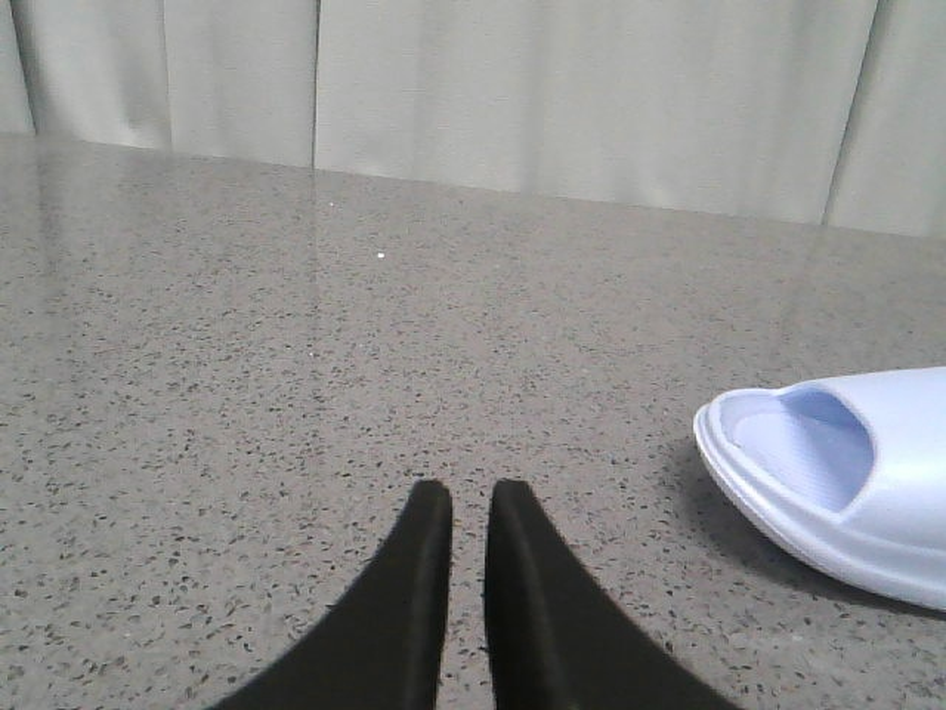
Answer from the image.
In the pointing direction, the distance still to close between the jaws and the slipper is 0.113 m.
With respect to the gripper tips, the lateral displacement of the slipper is 0.121 m right.
